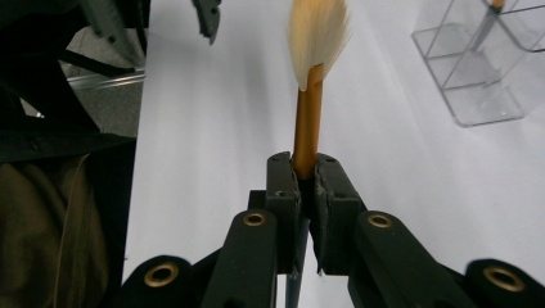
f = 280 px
**what is distance between the pale bristle tuft located at <316, 39> and the spot at <414, 22>
Answer in mm.**
approximately 300 millimetres

**I want to know how far the pale bristle tuft located at <316, 39> is from the camera. Answer in mm.**
approximately 80 millimetres

**How far back from the lens is the spot at <217, 150>? Answer in mm.**
approximately 266 millimetres

